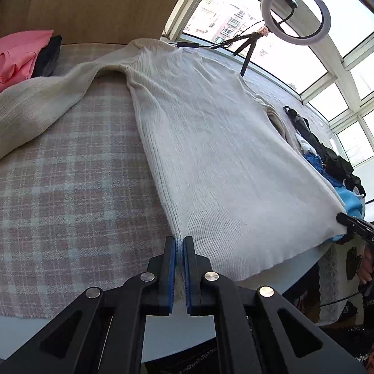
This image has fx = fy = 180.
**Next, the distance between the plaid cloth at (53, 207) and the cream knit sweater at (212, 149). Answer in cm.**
about 21.1cm

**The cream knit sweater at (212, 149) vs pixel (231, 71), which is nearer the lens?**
the cream knit sweater at (212, 149)

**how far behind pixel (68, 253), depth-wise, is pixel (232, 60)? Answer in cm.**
about 37.8cm

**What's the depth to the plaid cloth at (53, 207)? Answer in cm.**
about 14.3cm

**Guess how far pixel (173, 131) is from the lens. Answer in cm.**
about 22.8cm

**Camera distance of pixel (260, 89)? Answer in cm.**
about 49.9cm

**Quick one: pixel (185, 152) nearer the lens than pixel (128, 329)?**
no

